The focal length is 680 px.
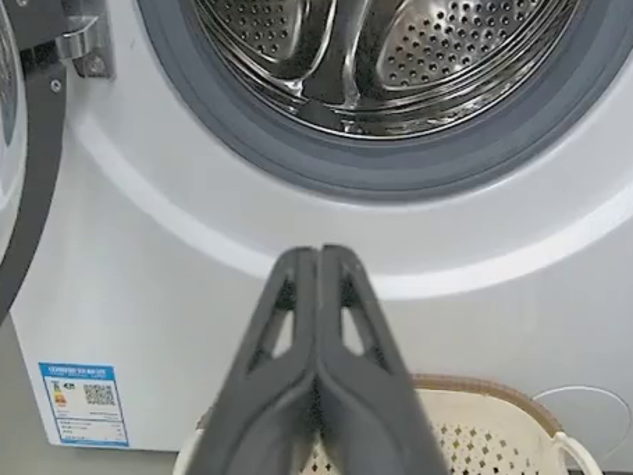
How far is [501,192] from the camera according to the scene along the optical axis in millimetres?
511

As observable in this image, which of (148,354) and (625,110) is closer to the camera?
(625,110)

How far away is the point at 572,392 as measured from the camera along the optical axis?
59.2cm

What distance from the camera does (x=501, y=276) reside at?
532mm

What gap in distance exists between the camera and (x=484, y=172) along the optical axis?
50.1 centimetres

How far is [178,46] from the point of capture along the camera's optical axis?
0.467 m

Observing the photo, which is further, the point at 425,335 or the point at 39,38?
the point at 425,335

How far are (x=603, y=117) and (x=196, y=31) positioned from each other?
292 millimetres

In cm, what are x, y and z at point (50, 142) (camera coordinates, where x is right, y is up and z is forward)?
(-16.6, 5.9, 43.0)

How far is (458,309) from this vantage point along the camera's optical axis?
1.804 feet

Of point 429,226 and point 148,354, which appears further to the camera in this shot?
point 148,354

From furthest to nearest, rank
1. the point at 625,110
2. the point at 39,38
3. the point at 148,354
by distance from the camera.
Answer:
the point at 148,354 > the point at 625,110 > the point at 39,38

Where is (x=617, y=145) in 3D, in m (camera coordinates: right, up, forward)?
(0.217, 0.066, 0.483)

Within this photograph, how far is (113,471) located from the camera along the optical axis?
68.6 cm

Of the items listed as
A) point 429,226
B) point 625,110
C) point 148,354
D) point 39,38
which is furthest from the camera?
point 148,354

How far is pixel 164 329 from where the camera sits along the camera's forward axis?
0.583 meters

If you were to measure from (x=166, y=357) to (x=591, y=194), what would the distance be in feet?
1.234

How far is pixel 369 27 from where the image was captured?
797 mm

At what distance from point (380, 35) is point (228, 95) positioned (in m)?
0.364

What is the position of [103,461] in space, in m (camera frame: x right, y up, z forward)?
(-0.214, -0.226, 0.695)

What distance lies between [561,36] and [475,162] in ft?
0.351

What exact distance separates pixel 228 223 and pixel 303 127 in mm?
96

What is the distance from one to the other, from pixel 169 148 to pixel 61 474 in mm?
376
